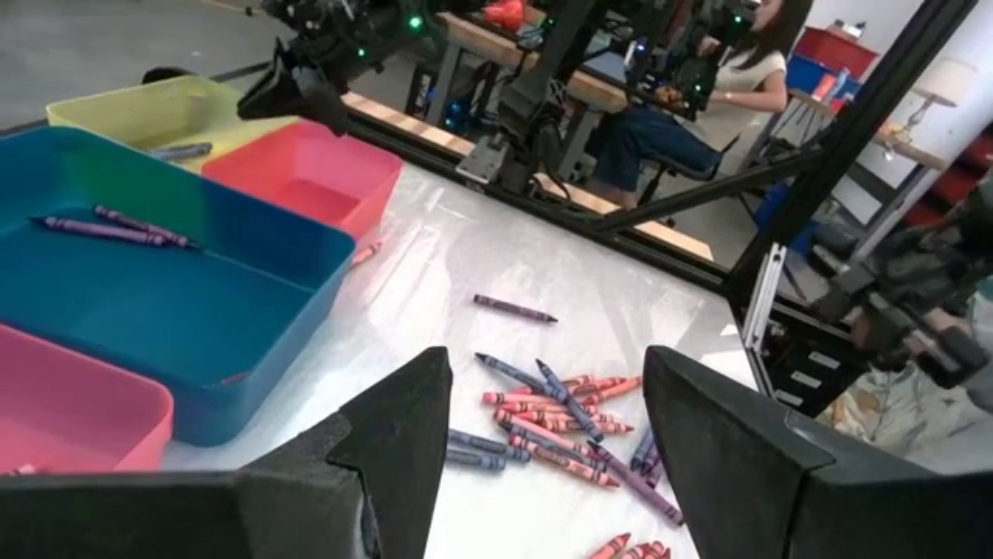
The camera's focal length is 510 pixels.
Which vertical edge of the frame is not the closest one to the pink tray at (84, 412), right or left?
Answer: right
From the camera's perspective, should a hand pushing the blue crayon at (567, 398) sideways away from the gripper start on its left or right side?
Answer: left
